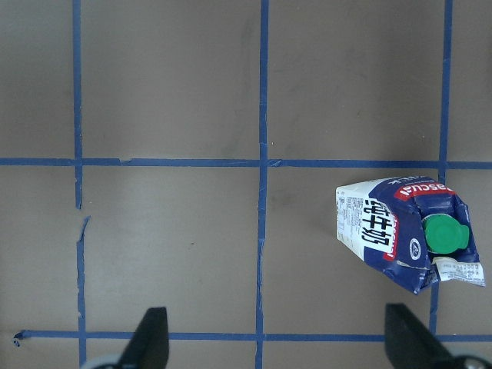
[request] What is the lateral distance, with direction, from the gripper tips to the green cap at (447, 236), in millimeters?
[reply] right 148
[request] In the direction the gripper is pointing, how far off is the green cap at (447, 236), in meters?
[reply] 0.128
